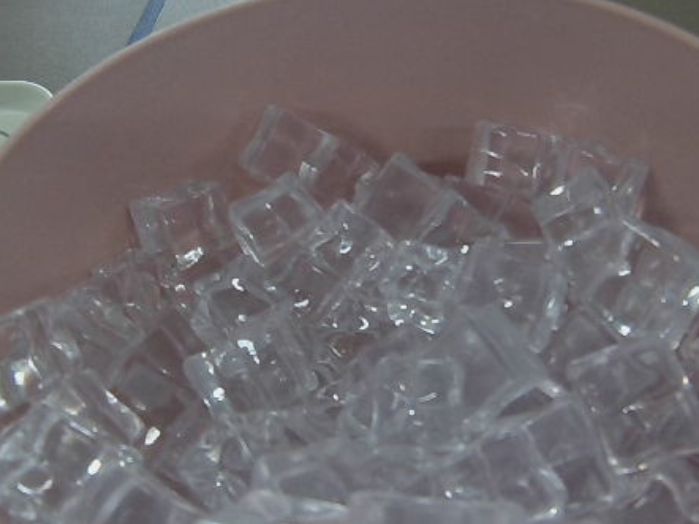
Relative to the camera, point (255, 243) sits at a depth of 21.5 centimetres.
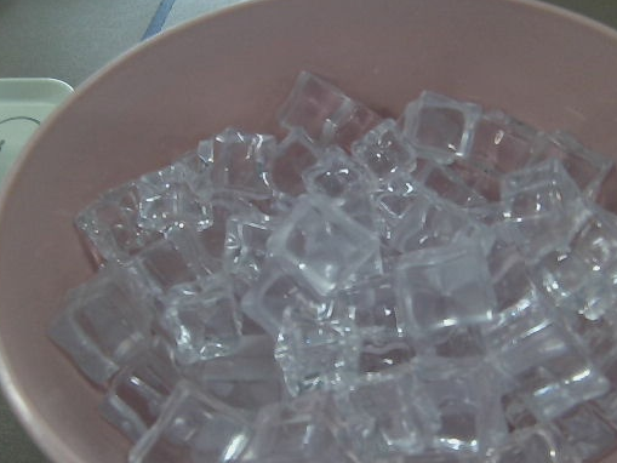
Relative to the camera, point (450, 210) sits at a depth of 18.1 centimetres.
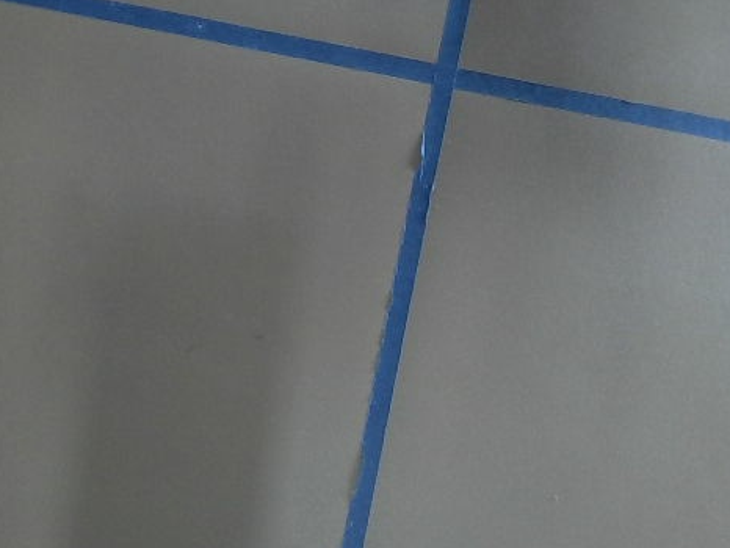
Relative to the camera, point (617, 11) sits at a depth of 34.1 centimetres.
